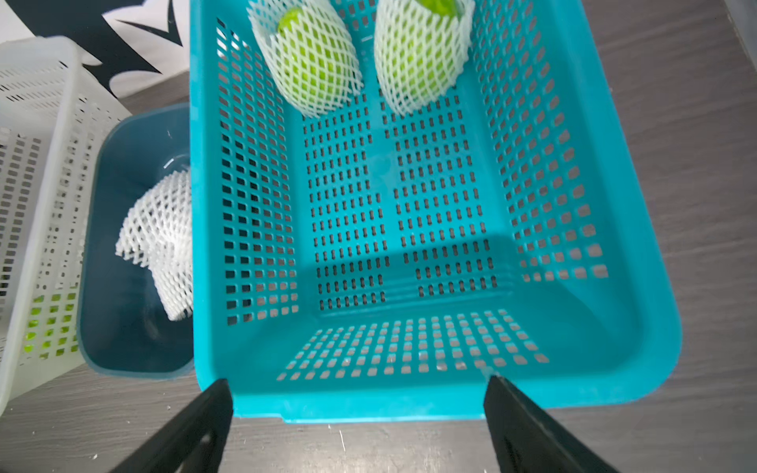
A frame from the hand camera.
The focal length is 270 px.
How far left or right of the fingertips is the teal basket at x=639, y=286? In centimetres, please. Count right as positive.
12.3
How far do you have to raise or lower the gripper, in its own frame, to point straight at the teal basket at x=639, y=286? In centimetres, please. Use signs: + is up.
1.7
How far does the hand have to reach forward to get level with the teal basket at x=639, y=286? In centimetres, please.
3.6
